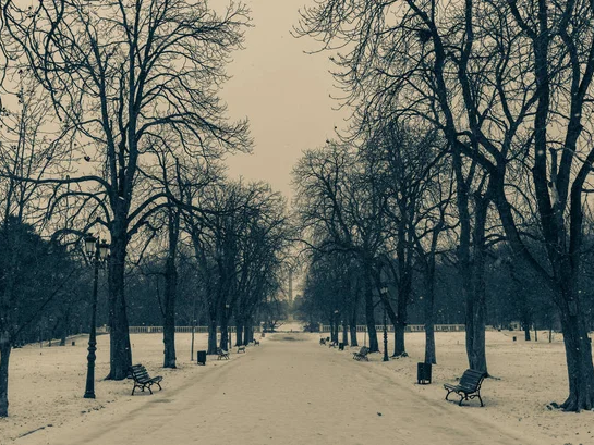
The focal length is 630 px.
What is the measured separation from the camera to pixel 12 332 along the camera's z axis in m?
16.5

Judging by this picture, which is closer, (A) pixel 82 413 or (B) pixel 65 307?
(A) pixel 82 413

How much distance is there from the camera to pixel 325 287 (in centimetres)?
6721

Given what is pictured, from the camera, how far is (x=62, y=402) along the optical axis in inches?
713

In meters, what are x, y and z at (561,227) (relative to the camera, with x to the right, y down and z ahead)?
(6.82, 0.14, 16.39)

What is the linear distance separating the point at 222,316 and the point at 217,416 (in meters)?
32.2

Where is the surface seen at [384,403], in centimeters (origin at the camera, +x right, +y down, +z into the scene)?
(246, 510, 1789)

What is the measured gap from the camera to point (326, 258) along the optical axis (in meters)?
48.7

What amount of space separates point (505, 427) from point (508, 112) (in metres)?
8.52

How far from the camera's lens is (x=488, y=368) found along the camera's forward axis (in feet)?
104

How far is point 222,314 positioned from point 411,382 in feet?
81.3

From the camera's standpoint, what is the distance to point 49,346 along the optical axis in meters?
68.7

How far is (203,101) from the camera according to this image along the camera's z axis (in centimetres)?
2523

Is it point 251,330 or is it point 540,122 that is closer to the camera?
point 540,122

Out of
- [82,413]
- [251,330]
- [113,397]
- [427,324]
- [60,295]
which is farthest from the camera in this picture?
[251,330]

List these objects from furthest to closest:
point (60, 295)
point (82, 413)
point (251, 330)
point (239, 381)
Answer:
point (251, 330) → point (60, 295) → point (239, 381) → point (82, 413)

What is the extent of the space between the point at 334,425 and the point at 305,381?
11320mm

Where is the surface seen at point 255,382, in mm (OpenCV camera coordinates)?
(-1596, 6173, 24444)

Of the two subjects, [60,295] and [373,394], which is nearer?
[373,394]

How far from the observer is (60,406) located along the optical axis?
56.3 feet

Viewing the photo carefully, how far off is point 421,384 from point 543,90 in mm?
11671

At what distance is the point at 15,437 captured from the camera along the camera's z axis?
12412mm

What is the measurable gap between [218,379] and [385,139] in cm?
1303
